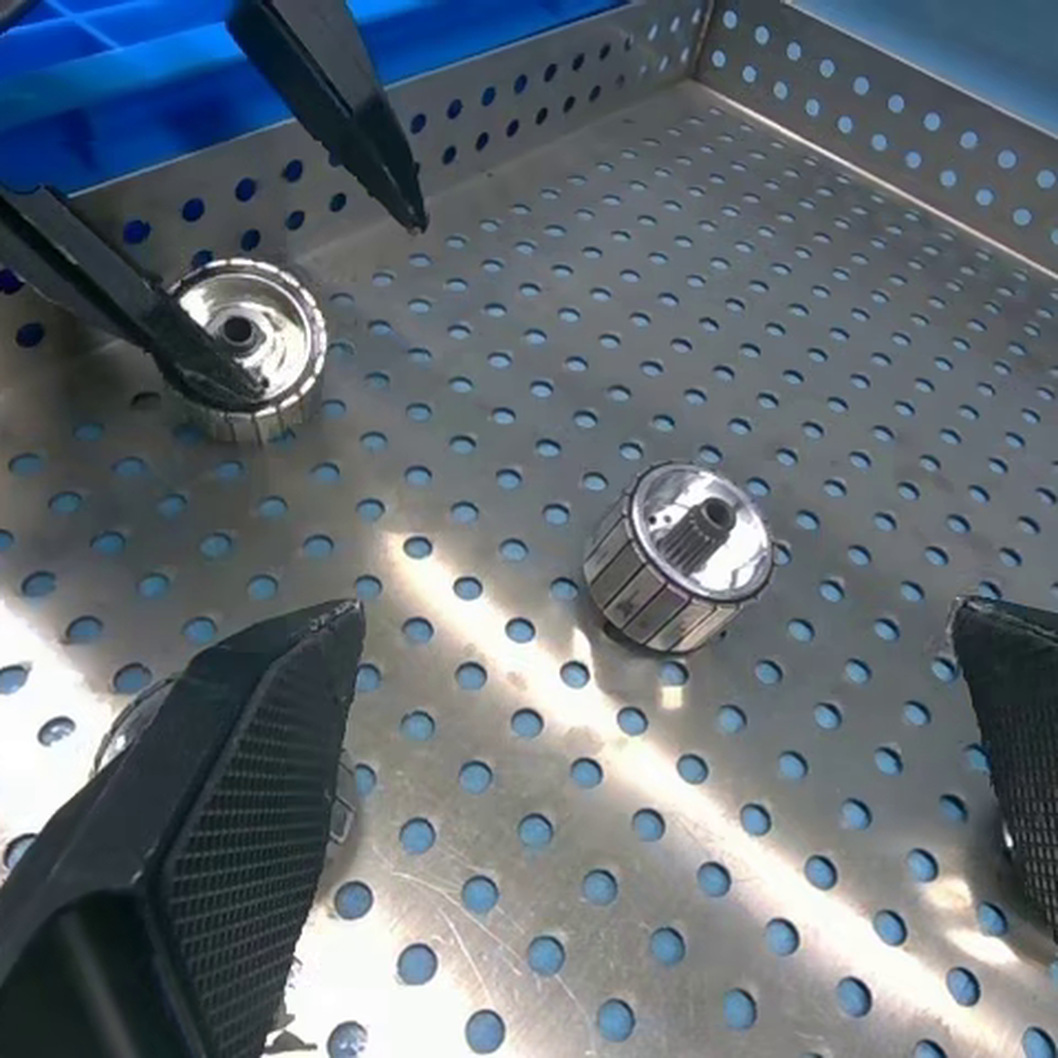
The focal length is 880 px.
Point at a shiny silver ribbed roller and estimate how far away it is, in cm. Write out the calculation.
Location: (679, 552)
Edge pixels: (611, 624), (743, 491)
Apparent size = √((743 − 611)² + (624 − 491)²) = 187 px
True size ≈ 4.9 cm
Depth = focal length × true size ÷ apparent size = 880 × 4.9 ÷ 187 = 23.1 cm
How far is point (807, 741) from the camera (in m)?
0.231
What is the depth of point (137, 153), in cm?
23.9
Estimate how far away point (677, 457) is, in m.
0.286
